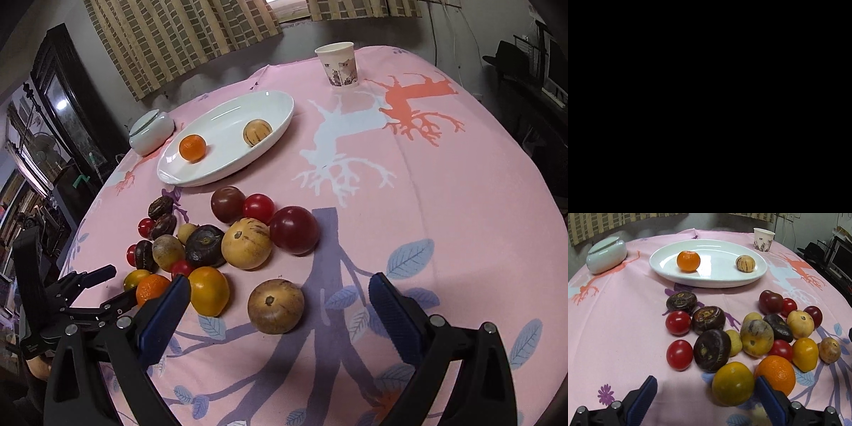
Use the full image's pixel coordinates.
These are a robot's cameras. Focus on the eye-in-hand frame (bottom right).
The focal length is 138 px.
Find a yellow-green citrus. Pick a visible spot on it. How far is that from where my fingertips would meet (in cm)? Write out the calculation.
Where the fingertips would meet: pixel (705, 374), depth ~ 13.1 cm
Yellow-green citrus: pixel (733, 383), depth ~ 10.5 cm
Forward = object depth - fingertip depth = 10.5 - 13.1 = -2.6 cm
Right of the fingertips ~ 2.2 cm
Down from the fingertips ~ 0.1 cm
Total distance = sqrt(forward**2 + right**2 + down**2) = sqrt((-2.6)**2 + 2.2**2 + 0.1**2) = 3.4 cm
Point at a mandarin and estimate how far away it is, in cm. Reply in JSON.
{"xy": [688, 260], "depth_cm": 22.5}
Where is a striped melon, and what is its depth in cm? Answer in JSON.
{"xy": [746, 263], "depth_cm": 24.2}
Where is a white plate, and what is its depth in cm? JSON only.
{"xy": [665, 263], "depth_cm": 27.0}
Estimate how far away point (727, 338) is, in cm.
13.0
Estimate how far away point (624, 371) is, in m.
0.136
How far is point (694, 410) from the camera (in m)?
0.120
